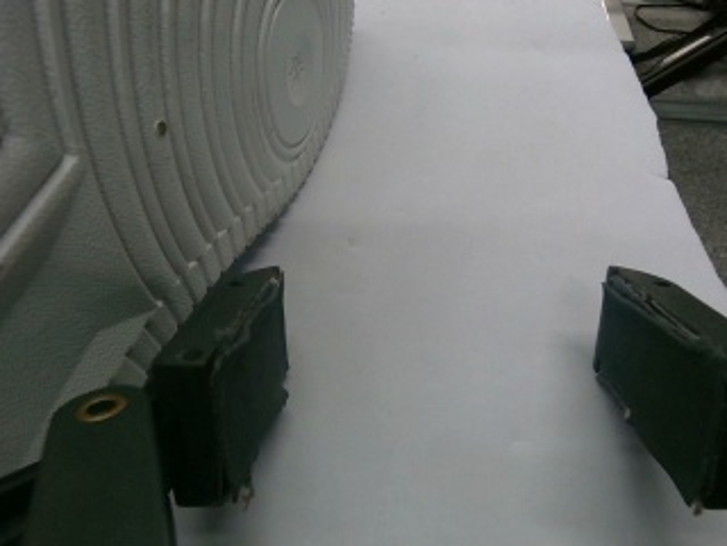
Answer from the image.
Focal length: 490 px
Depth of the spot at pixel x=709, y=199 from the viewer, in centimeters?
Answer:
97.8
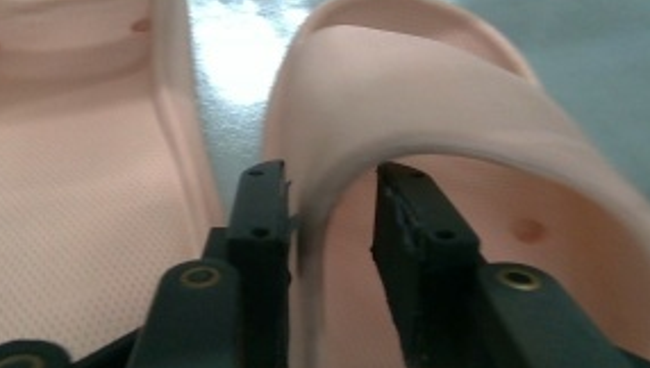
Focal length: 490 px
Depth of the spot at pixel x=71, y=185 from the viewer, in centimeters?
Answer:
14.8
